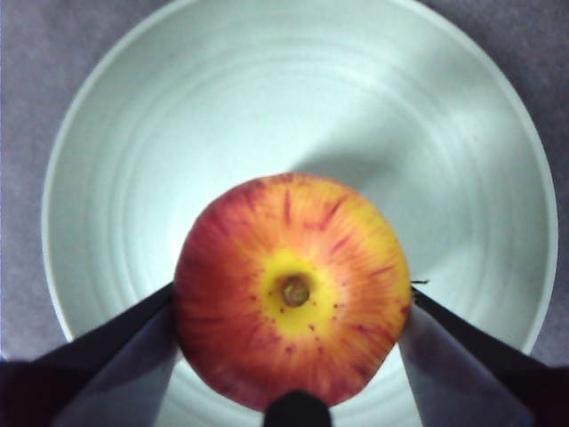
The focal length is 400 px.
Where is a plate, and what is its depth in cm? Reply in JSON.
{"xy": [293, 99], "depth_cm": 17.2}
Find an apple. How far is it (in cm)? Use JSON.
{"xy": [292, 288], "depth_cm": 9.9}
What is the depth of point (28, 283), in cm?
19.7
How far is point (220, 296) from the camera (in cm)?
9.8
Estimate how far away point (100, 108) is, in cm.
16.0
